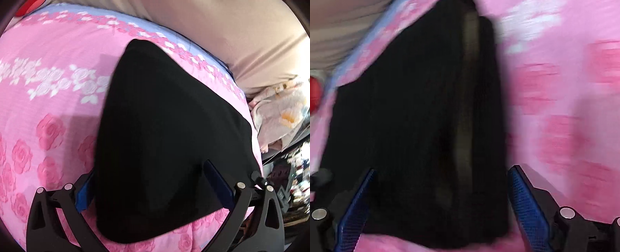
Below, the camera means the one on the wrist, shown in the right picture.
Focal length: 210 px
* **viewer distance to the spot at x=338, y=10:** 45.8 centimetres
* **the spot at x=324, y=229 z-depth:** 6.2 centimetres
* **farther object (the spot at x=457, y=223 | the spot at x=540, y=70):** the spot at x=540, y=70
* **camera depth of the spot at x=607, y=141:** 9.2 centimetres
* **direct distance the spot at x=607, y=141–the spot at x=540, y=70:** 6.6 centimetres
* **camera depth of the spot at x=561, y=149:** 10.8 centimetres
